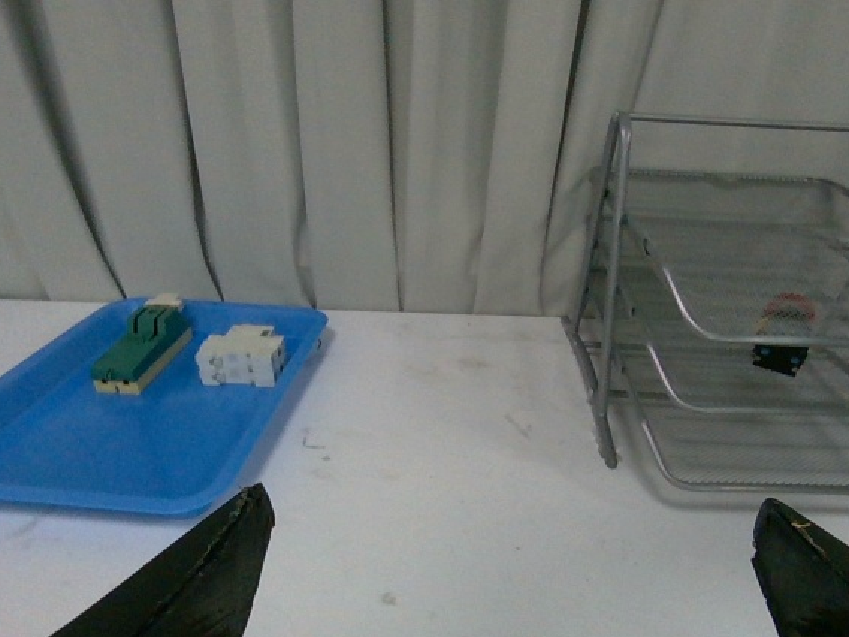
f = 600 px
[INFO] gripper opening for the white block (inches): 3.2
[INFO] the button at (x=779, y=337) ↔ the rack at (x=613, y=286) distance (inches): 5.9
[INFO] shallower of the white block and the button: button
